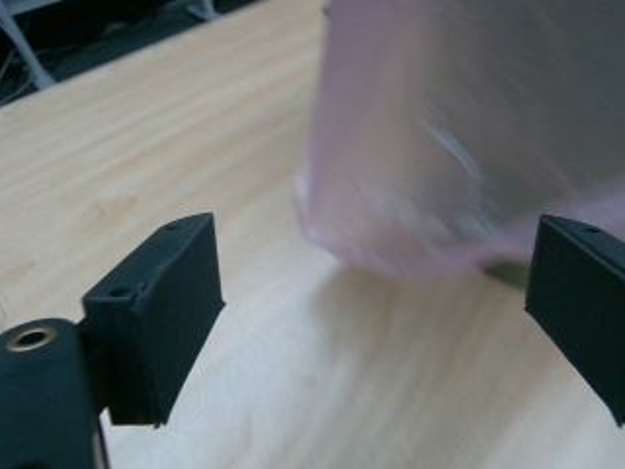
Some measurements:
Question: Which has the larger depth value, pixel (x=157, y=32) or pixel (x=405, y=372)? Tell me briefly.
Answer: My answer is pixel (x=157, y=32).

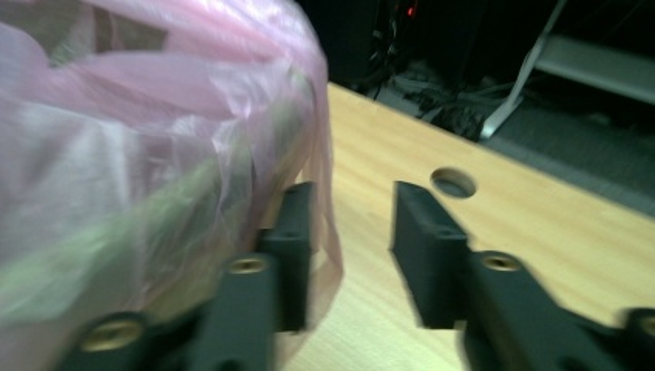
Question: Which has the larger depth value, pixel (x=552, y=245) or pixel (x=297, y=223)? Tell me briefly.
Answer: My answer is pixel (x=552, y=245).

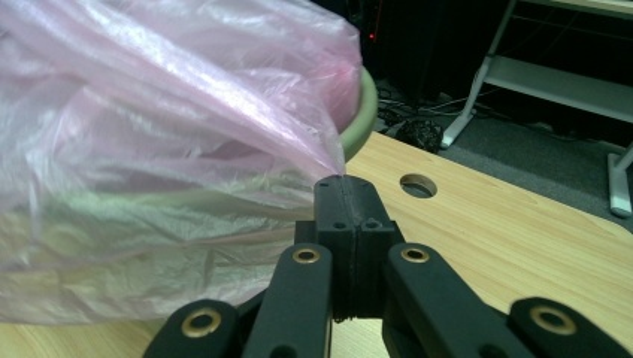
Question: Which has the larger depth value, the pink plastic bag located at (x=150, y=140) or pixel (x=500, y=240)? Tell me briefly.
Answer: My answer is pixel (x=500, y=240).

